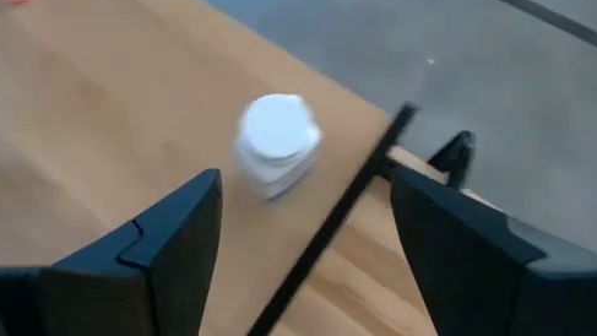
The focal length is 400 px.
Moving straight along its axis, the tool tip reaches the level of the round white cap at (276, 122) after 112 mm.
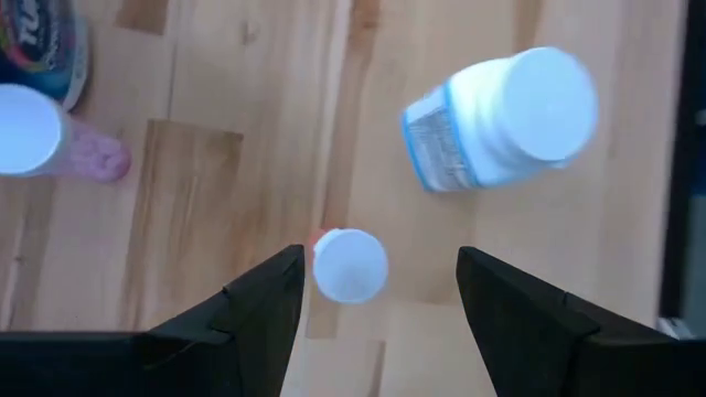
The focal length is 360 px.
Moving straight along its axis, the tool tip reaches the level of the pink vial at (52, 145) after 9 mm.
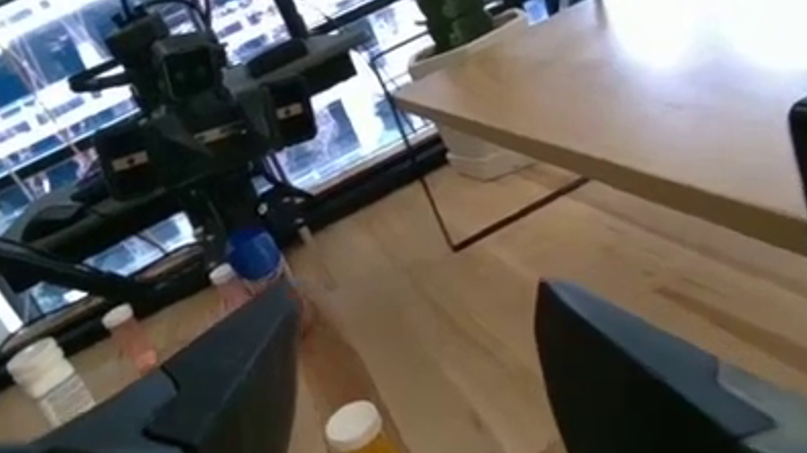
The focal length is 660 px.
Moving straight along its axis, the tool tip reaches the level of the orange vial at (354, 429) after 154 mm.
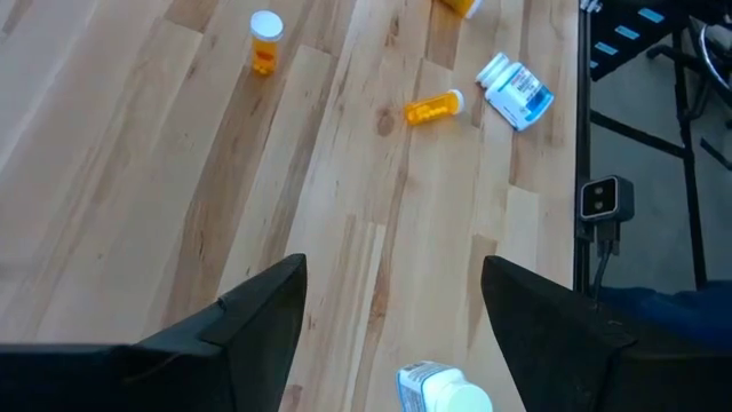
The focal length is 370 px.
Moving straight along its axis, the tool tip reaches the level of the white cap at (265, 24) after 250 mm.
